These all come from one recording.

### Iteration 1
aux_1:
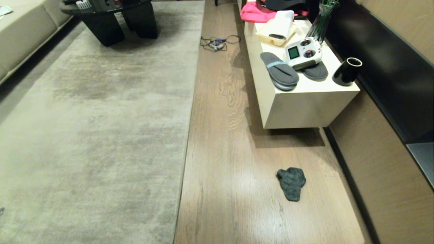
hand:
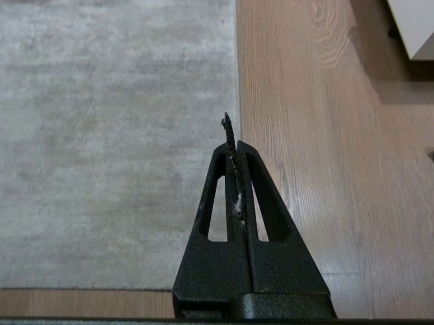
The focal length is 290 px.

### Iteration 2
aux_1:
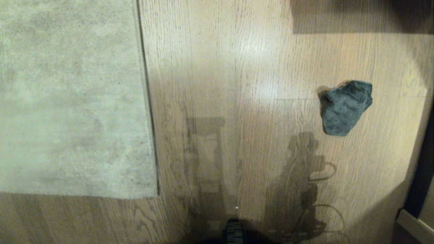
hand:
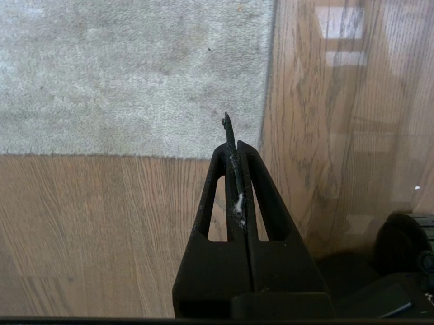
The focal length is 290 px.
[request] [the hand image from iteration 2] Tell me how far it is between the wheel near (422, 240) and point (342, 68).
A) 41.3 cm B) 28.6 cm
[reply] B
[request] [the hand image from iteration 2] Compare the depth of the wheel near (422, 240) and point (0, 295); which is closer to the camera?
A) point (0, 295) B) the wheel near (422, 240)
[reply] B
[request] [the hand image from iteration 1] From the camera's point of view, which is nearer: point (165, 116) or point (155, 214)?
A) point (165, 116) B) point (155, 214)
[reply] B
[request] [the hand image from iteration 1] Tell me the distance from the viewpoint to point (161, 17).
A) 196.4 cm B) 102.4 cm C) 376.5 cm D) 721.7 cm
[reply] B
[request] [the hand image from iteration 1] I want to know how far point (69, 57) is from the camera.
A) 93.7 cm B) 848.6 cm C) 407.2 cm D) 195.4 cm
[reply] A
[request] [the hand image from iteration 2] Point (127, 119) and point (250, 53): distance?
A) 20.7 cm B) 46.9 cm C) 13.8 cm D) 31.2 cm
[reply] A
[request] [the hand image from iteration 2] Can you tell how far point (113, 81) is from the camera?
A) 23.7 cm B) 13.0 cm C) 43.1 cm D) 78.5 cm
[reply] C
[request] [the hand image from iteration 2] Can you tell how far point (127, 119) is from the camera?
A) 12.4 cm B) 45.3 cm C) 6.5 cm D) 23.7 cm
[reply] B
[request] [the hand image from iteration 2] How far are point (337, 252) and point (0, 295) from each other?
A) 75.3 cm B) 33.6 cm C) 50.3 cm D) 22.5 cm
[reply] A
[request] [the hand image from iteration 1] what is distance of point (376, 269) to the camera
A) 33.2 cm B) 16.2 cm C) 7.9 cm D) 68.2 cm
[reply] D
